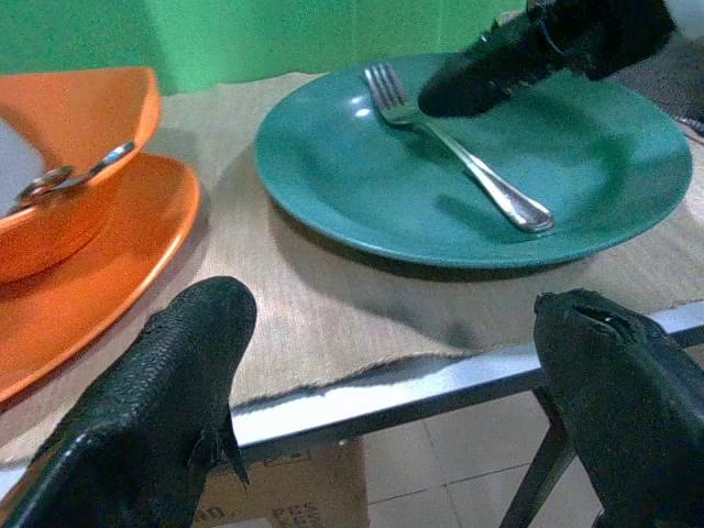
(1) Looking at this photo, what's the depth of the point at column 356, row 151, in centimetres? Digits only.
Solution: 27.7
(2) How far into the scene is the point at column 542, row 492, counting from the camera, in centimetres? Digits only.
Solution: 48.6
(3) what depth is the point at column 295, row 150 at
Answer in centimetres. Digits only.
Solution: 25.3
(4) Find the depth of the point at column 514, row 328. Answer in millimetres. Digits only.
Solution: 178
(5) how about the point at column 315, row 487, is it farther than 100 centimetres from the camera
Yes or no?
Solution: no
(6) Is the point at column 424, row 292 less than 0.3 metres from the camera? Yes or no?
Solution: yes
